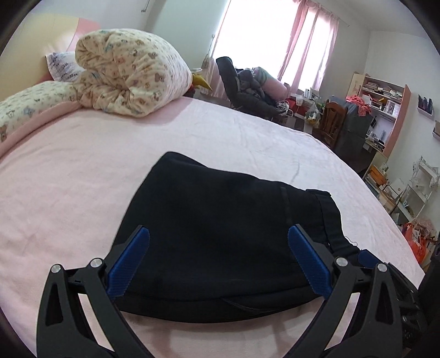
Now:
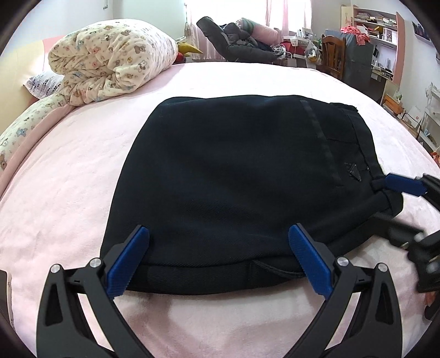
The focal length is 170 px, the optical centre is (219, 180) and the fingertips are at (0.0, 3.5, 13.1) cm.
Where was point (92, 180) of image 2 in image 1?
[92, 207]
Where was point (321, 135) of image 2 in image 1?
[290, 221]
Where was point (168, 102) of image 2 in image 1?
[175, 158]
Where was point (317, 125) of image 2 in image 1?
[289, 213]
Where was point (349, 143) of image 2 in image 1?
[314, 225]
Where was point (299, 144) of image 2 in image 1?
[270, 227]
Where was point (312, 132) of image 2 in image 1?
[283, 219]
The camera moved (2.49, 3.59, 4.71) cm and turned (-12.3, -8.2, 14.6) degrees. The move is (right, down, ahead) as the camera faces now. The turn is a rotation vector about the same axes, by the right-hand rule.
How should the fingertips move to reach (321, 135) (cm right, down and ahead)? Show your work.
In image 1: (290, 221)
Lens distortion: too large to triangulate
Estimated depth ~ 16.1 cm
Right of the camera ~ 11.5 cm
Down from the camera ~ -5.1 cm
Offset = (right, down, depth) - fingertips = (11.5, -5.1, 16.1) - (0.0, 3.5, 13.1) = (11.5, -8.6, 3.0) cm
If I closed now, would that point be between the fingertips? no
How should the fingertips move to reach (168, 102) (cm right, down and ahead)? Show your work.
In image 1: (175, 158)
Lens distortion: too large to triangulate
Estimated depth ~ 21.8 cm
Right of the camera ~ -7.4 cm
Down from the camera ~ -11.2 cm
Offset = (right, down, depth) - fingertips = (-7.4, -11.2, 21.8) - (0.0, 3.5, 13.1) = (-7.4, -14.7, 8.7) cm
If I closed now, would that point be between the fingertips? no
